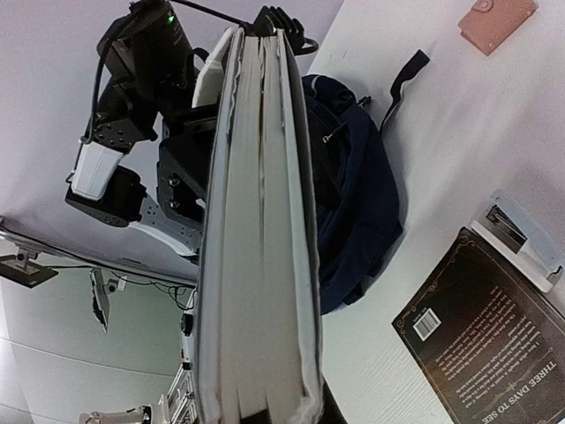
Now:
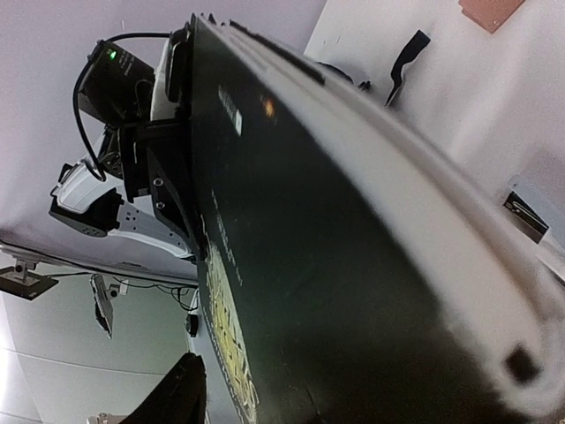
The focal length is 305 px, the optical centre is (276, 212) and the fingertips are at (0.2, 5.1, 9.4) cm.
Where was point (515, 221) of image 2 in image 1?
[495, 232]
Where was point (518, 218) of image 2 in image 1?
[499, 229]
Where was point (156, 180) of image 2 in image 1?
[172, 180]
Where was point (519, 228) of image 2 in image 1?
[499, 238]
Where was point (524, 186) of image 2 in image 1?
[506, 200]
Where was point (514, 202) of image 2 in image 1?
[496, 215]
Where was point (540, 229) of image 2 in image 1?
[519, 240]
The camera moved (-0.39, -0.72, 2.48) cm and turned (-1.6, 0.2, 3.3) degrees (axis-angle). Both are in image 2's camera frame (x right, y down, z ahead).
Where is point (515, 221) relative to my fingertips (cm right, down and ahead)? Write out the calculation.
Same point in image 1: (495, 232)
Lens distortion: too large to triangulate
Depth ≈ 21.7 cm
Right of the camera ≈ 21.6 cm
Down from the camera ≈ 0.8 cm
From the fingertips = (right, down, depth) - fingertips = (21.6, 0.8, 21.7) - (0.2, 5.1, 9.4) = (21.4, -4.3, 12.3) cm
Between the fingers? no
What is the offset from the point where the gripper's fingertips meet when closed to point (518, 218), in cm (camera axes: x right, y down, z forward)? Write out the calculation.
Same point in image 1: (499, 229)
Lens distortion: too large to triangulate
Depth ≈ 21.3 cm
Right of the camera ≈ 21.7 cm
Down from the camera ≈ 0.5 cm
From the fingertips = (right, down, depth) - fingertips = (21.7, 0.5, 21.3) - (0.2, 5.1, 9.4) = (21.5, -4.6, 11.9) cm
Between the fingers? no
